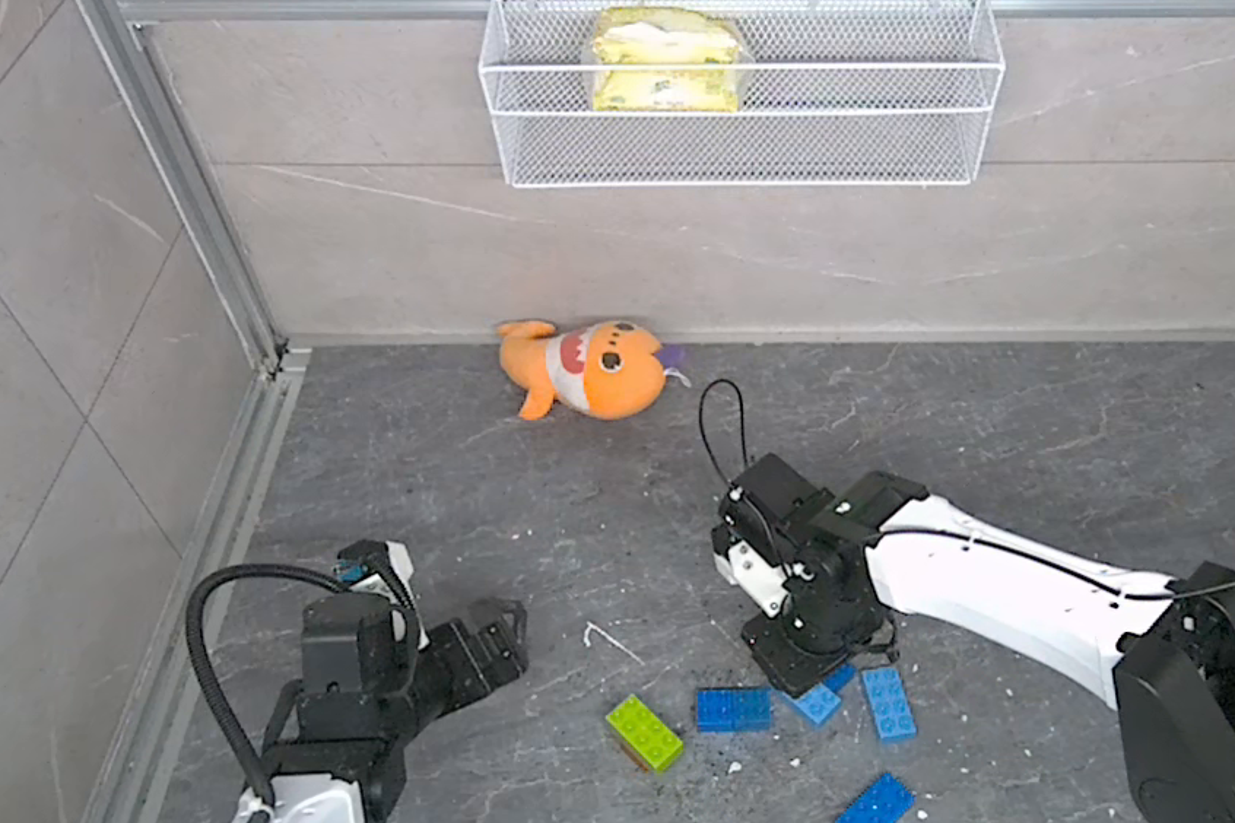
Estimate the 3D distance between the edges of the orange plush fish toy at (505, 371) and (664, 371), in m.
0.18
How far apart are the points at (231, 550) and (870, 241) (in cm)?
74.4
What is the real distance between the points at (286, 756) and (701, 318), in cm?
73.0
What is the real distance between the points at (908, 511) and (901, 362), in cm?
57.2
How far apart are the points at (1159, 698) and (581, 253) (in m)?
0.83
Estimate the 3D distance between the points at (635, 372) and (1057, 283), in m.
0.49
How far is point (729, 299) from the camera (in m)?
1.22
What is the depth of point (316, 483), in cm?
111.3
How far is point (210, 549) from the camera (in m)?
1.11
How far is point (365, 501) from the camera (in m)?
1.10
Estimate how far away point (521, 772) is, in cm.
91.3
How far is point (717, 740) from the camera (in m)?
0.93
